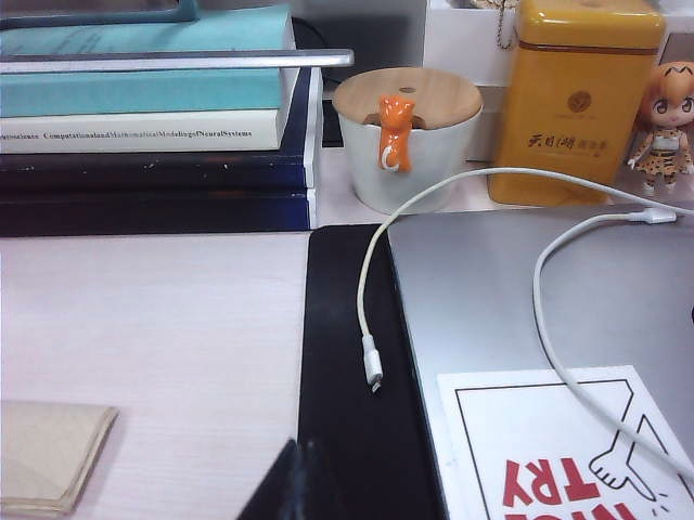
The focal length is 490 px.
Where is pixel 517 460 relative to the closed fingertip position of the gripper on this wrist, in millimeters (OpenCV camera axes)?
(75, 45, 104)

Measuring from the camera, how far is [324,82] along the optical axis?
54.9 cm

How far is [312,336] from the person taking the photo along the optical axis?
27.7 cm

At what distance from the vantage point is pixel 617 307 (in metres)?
0.270

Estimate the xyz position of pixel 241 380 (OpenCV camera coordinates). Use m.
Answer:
(-0.058, 0.064, 0.257)

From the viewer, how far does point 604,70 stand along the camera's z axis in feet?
1.021

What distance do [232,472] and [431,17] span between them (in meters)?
0.329

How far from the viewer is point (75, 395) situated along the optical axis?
25.0 centimetres

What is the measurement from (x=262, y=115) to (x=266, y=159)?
1.22 inches

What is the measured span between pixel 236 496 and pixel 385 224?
0.603ft

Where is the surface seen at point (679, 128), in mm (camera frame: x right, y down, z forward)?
(233, -93, 353)

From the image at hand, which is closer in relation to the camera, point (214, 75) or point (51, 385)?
point (51, 385)

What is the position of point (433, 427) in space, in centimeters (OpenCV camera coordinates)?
(3.4, 7.3, 21.3)

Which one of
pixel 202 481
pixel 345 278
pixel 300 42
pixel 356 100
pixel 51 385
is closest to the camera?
pixel 202 481

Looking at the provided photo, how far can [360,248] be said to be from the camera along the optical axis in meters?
0.337

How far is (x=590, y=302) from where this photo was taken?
272 mm

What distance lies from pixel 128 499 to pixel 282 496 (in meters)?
0.167

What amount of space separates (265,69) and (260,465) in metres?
0.254

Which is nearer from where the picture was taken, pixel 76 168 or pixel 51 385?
pixel 51 385

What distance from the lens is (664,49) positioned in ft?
1.153

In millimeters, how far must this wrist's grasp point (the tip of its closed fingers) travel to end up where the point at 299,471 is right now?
10

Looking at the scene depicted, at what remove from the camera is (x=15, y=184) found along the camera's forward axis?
1.109ft

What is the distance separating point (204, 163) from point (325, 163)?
13.0 cm

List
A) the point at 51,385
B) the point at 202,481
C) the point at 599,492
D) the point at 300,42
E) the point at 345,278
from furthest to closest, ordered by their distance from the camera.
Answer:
the point at 300,42 > the point at 345,278 > the point at 51,385 > the point at 202,481 > the point at 599,492

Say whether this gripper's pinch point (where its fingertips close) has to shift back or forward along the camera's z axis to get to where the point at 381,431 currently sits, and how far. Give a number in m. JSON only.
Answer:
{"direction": "forward", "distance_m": 0.134}

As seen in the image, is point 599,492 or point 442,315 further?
point 442,315

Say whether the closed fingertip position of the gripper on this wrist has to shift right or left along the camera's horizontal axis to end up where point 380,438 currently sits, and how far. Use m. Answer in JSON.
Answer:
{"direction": "right", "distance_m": 0.021}
